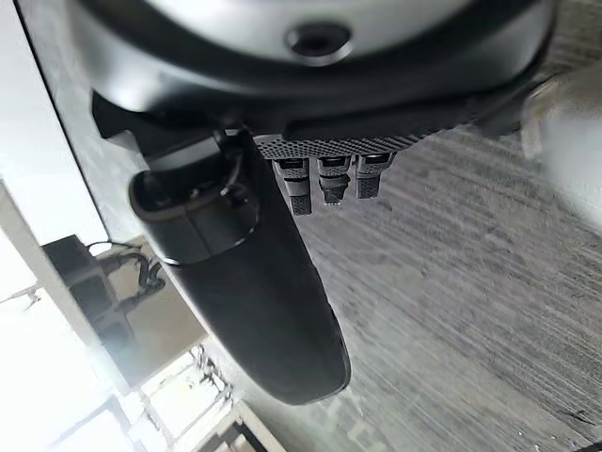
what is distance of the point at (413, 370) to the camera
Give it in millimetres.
around 971 millimetres

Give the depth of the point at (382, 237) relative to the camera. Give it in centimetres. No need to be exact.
around 83 centimetres

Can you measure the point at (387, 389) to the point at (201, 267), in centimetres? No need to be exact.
around 127 centimetres

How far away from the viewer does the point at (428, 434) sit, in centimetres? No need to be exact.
around 106 centimetres

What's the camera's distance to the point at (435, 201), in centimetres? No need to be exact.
around 68 centimetres

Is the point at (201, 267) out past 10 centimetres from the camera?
no

